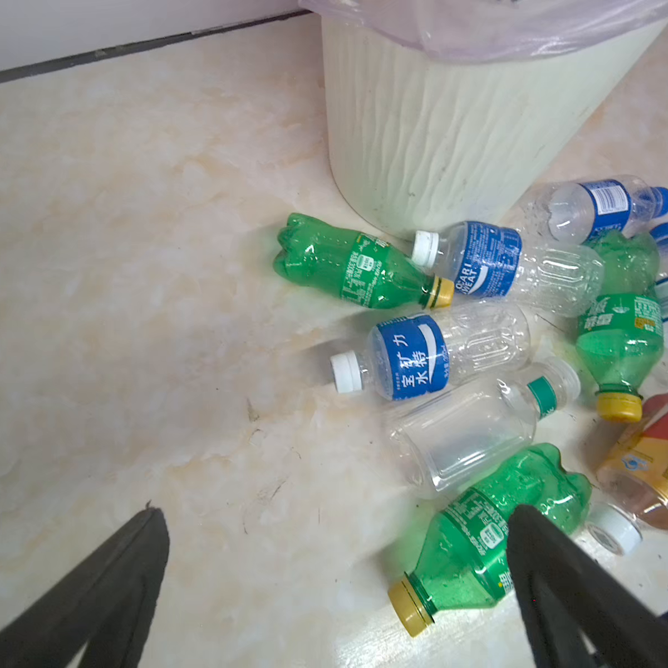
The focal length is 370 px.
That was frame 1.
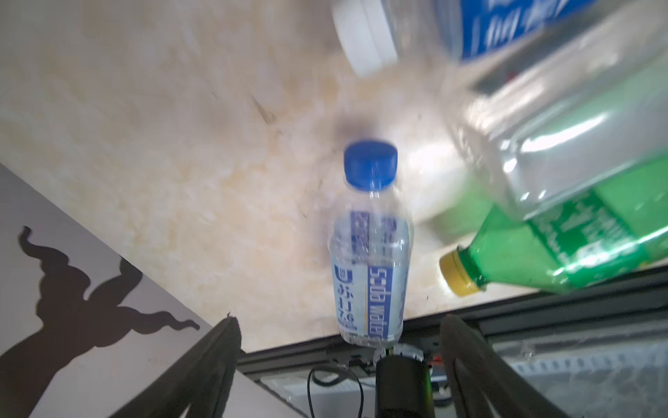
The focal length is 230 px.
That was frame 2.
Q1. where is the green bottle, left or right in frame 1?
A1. Right.

